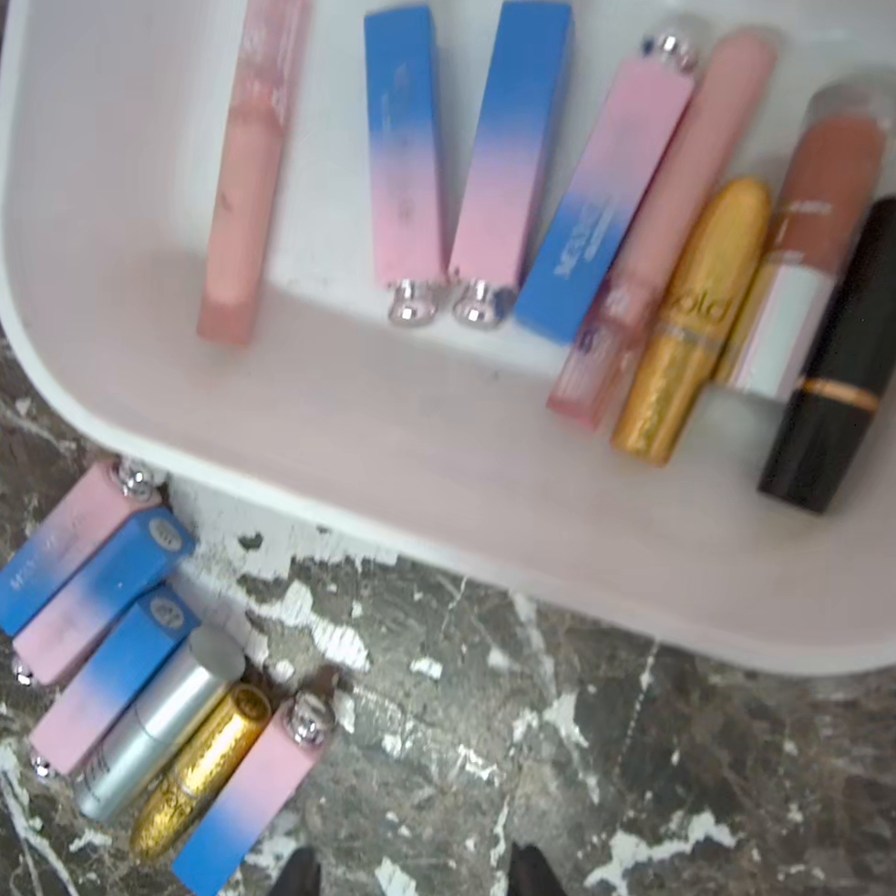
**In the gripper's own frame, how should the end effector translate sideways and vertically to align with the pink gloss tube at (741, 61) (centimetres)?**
8.5 centimetres to the right, 10.7 centimetres up

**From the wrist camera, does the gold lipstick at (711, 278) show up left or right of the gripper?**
Right

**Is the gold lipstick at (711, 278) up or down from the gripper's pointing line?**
Up

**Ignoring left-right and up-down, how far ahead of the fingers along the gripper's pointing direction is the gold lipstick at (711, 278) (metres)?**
0.106 metres

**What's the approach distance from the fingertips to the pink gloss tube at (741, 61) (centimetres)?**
12.7 centimetres

